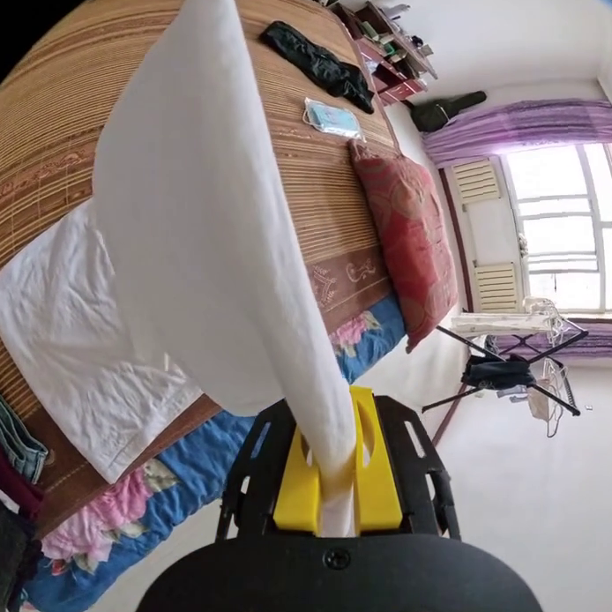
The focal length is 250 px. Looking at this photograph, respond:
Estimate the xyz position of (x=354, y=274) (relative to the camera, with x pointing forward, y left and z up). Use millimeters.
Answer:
(633, -123, 82)

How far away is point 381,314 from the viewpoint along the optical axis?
68.6cm

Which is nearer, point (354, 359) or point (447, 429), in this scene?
point (354, 359)

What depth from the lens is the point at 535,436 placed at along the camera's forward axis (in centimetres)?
146.2

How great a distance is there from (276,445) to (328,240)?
1.816 feet

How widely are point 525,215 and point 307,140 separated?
3.343m

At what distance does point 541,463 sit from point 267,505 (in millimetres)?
2579

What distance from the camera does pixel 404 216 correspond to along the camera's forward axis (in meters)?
0.683

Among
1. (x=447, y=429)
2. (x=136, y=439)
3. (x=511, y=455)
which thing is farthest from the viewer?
(x=447, y=429)

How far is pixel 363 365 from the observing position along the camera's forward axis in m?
0.604

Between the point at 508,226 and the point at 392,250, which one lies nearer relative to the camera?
the point at 392,250

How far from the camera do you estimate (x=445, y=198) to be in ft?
9.626

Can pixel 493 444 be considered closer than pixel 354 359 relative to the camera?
No

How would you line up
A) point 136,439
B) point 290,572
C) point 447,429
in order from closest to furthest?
1. point 290,572
2. point 136,439
3. point 447,429

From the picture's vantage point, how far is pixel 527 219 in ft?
7.653

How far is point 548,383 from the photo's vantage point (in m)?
1.436

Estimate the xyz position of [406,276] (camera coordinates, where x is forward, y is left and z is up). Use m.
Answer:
(0.723, -0.300, 0.098)

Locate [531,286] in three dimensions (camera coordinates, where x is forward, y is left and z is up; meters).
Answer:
(2.490, -2.952, 0.440)

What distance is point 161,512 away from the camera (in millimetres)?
261

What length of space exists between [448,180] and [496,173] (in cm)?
66.2

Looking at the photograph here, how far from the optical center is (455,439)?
193.1cm

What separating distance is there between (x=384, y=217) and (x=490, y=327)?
2.120 meters

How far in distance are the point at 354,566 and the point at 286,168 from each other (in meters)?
0.630
